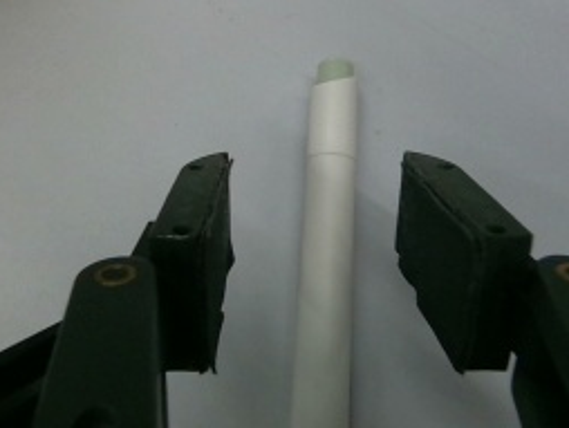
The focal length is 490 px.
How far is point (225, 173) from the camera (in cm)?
9.2
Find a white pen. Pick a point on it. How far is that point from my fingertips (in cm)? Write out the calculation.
Where the fingertips would meet: at (310, 187), depth ≈ 11.2 cm
White pen: at (328, 261), depth ≈ 12.2 cm
Ahead = object depth - fingertip depth = 12.2 - 11.2 = 1.0 cm
Right of the fingertips ≈ 0.5 cm
Down from the fingertips ≈ 1.9 cm
Straight-line distance = √(ahead² + right² + down²) = √(1.0² + 0.5² + 1.9²) = 2.2 cm
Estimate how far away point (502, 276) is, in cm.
7.0
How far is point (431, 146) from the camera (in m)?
0.134
